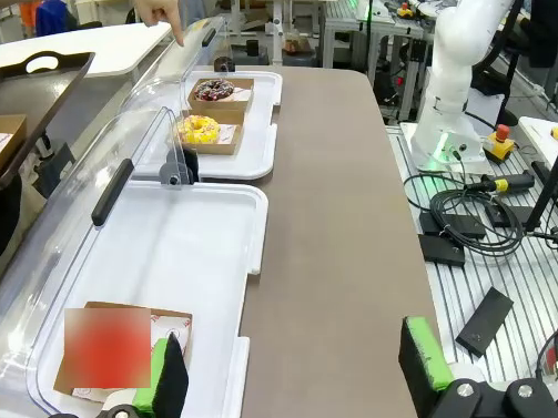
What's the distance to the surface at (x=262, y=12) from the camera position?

approximately 4181 millimetres

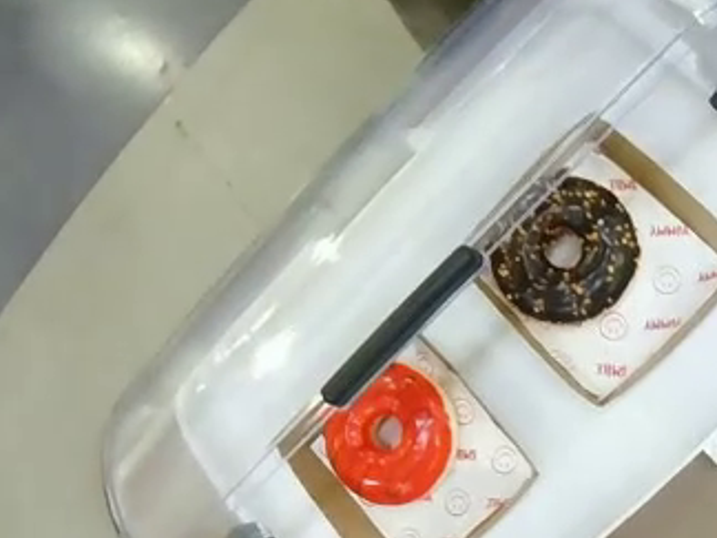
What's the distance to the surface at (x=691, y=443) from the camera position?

approximately 446 millimetres

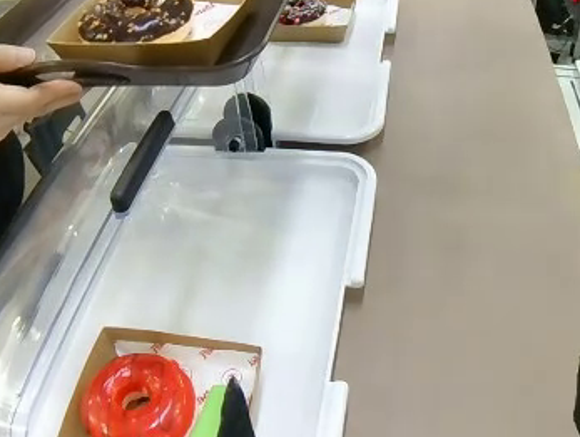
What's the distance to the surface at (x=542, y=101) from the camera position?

approximately 745 millimetres

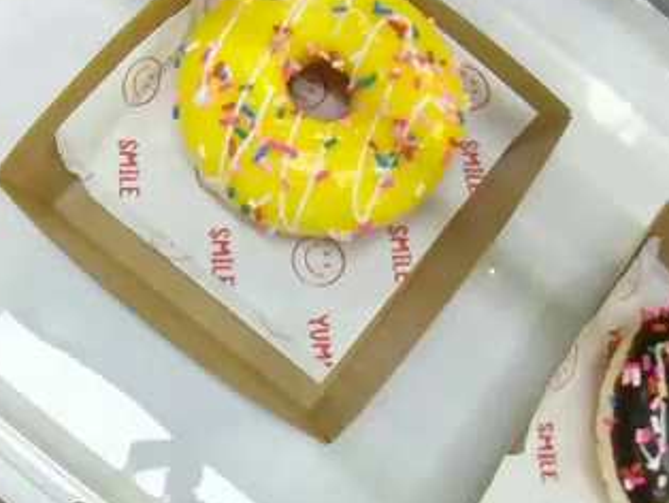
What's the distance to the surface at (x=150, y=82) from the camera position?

approximately 254 millimetres

